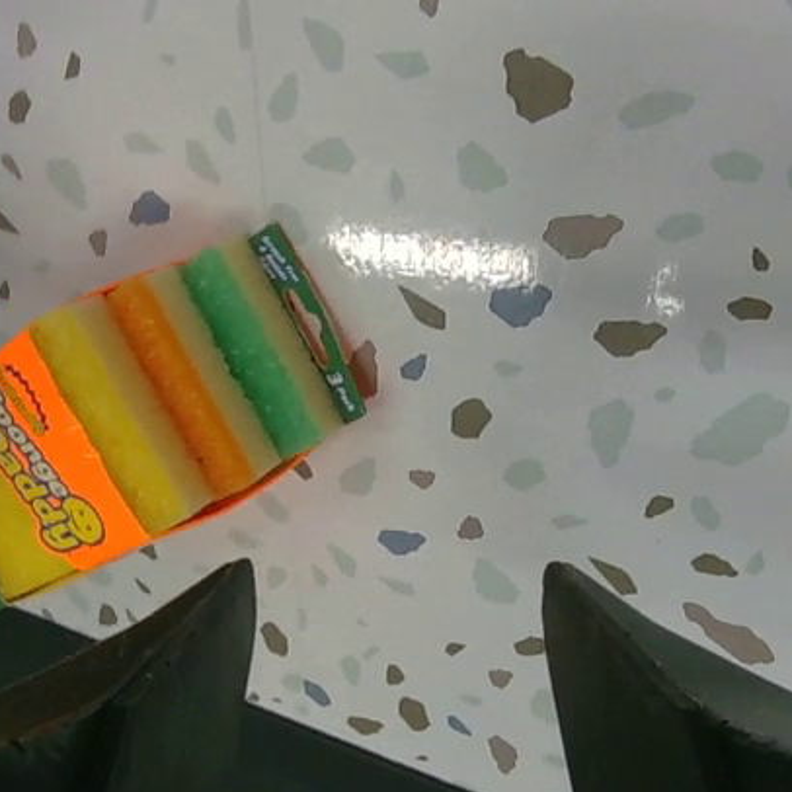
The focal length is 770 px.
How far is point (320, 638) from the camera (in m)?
0.331
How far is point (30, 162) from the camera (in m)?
0.277
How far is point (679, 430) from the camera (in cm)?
21.8
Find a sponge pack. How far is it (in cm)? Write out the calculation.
Position in the image: (164, 395)
Edge pixels: (68, 306), (167, 529)
Size in pixels = √((167 - 68)² + (529 - 306)²) = 244 px
Actual size ≈ 6.8 cm
Depth = focal length × actual size / size in pixels = 770 × 6.8 / 244 = 21.5 cm
